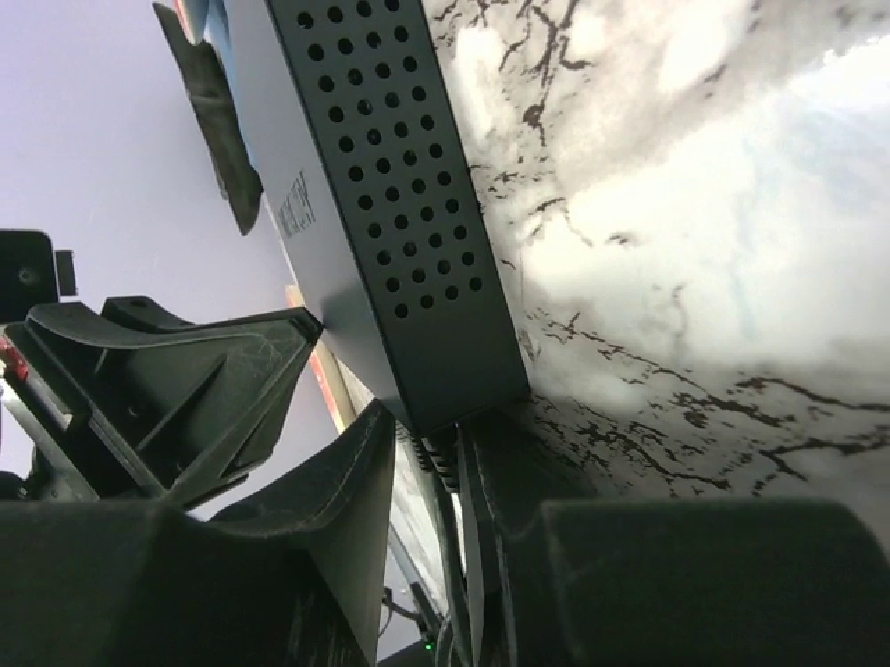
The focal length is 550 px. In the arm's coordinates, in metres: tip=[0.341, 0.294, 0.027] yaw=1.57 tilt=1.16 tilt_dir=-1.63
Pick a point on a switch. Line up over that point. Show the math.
Switch: pixel (376, 181)
Spot straight below the gripper: (465, 394)
Error right in the picture: about 0.001 m
Error up in the picture: about 0.072 m
Picture right, in the arm's axes = (cos(yaw), sin(yaw)) = (cos(1.57), sin(1.57)) = (0.001, 1.000)
Picture up, in the arm's axes = (-sin(yaw), cos(yaw)) = (-1.000, 0.001)
Move = error right * picture right + error up * picture up = 0.001 * (0.001, 1.000) + 0.072 * (-1.000, 0.001) = (-0.072, 0.001) m
Target = tip + move = (0.341, 0.294) + (-0.072, 0.001) = (0.269, 0.295) m
Distance to move = sqrt((-0.072)^2 + 0.001^2) = 0.072 m
Lined up before moving (within 0.02 m)? 0.072 >= 0.02, so no
